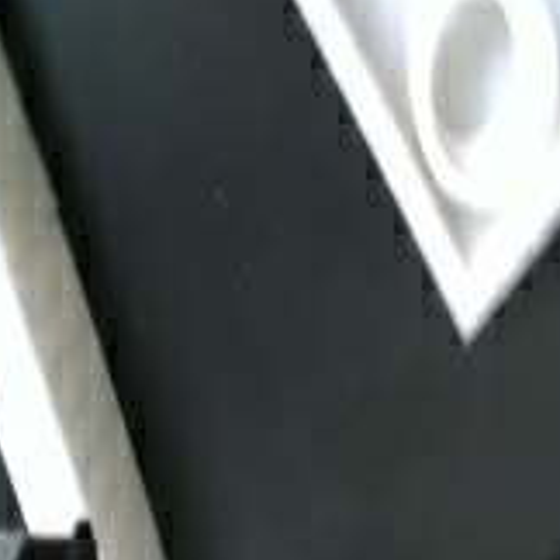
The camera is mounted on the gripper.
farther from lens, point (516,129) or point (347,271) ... point (347,271)
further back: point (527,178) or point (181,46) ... point (181,46)
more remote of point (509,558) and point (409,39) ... point (509,558)
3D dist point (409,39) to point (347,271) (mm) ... 43
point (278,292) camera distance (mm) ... 174
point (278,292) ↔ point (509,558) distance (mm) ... 93
